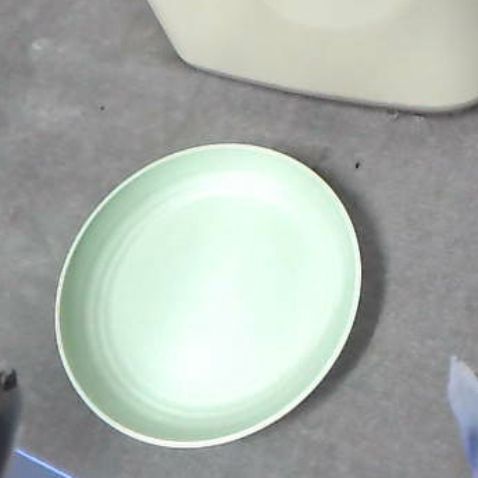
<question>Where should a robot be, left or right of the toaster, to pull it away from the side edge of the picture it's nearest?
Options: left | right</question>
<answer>left</answer>
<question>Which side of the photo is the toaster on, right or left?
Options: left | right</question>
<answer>right</answer>
